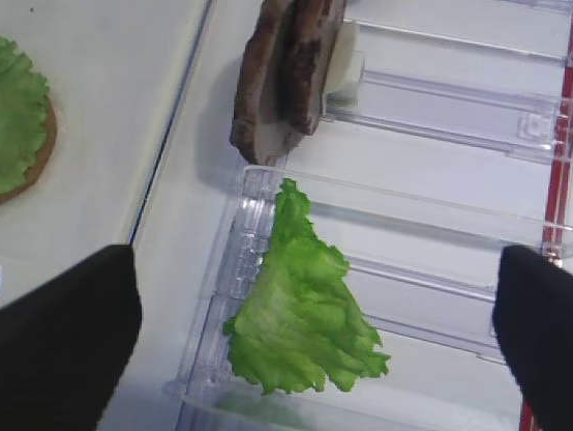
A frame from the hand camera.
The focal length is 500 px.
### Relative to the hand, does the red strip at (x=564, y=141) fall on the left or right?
right

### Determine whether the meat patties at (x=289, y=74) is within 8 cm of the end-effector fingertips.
no

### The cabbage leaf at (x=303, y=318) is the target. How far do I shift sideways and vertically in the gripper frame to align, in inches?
left: 0.3 in, down: 2.5 in

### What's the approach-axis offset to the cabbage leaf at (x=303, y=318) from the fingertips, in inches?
3.0 in

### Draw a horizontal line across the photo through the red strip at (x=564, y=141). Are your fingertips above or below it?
below

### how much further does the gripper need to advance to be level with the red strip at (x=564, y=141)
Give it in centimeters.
18.2 cm

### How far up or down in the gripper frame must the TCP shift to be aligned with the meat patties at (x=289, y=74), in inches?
up: 1.2 in

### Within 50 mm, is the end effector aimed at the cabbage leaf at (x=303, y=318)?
no

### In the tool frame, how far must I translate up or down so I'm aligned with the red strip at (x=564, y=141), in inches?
down: 0.8 in

